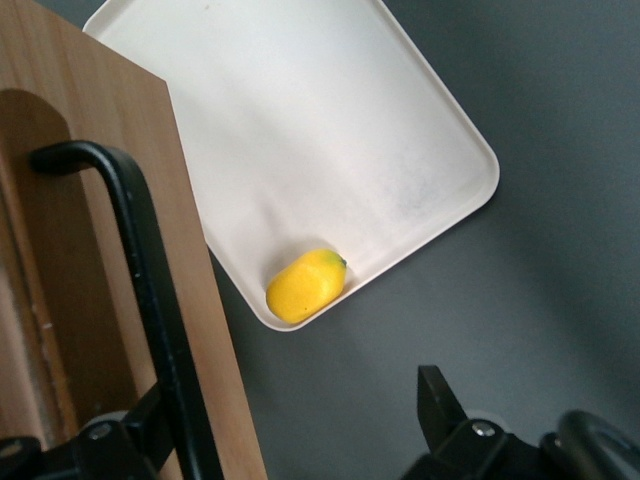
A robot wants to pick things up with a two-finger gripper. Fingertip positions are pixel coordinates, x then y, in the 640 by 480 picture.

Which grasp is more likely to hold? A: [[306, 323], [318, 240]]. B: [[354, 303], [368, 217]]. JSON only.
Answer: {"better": "A", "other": "slips"}

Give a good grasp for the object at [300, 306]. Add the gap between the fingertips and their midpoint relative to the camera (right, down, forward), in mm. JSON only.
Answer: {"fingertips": [[288, 251], [332, 312]], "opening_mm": 70, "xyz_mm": [-14, 39, 366]}

